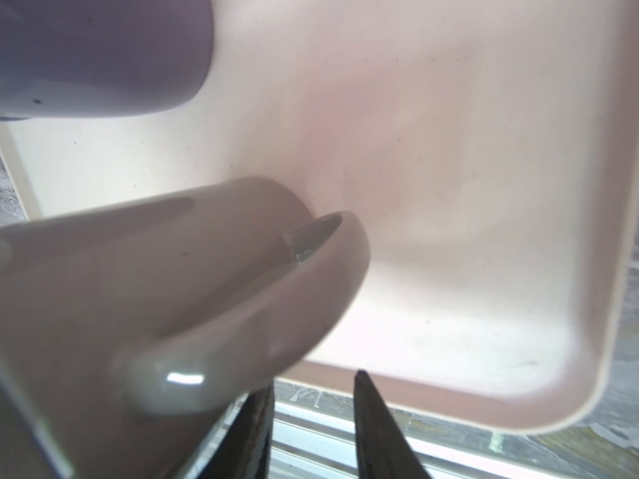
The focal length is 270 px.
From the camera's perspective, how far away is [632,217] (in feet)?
0.302

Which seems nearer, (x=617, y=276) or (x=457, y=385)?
(x=617, y=276)

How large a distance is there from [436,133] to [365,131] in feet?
0.093

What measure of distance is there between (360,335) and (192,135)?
0.142 m

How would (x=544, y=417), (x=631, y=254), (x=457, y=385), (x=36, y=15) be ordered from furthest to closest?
(x=457, y=385) > (x=544, y=417) > (x=631, y=254) > (x=36, y=15)

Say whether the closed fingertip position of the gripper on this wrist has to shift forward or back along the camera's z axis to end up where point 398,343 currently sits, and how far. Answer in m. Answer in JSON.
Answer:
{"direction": "forward", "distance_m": 0.048}

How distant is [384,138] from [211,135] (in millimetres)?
95

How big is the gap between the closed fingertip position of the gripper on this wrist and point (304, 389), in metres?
0.101

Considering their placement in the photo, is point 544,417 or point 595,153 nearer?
point 595,153

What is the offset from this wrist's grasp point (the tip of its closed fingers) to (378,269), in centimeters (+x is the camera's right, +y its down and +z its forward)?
(3.3, -3.5, 4.0)

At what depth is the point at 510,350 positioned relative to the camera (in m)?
0.124

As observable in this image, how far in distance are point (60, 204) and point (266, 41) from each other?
0.228 metres

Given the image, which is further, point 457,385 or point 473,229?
point 457,385

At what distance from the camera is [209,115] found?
5.67 inches

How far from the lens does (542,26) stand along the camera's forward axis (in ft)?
0.290

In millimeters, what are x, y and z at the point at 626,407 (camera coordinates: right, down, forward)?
(127, 65, 117)

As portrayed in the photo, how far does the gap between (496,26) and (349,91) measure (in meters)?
0.053

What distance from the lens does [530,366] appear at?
123 millimetres

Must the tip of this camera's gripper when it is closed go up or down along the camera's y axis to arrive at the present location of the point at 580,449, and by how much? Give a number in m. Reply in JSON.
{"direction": "down", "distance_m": 0.042}

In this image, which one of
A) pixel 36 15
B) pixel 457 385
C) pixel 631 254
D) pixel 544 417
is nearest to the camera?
pixel 36 15

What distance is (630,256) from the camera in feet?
0.303

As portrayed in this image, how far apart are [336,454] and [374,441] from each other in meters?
0.161

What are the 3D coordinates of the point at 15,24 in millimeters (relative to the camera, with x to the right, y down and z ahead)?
(-80, -53, 67)

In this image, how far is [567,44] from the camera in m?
0.087

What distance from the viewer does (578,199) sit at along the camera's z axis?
99 mm

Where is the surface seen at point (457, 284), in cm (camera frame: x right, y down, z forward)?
(6.2, 1.9, 12.4)

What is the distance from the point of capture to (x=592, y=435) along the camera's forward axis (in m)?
0.125
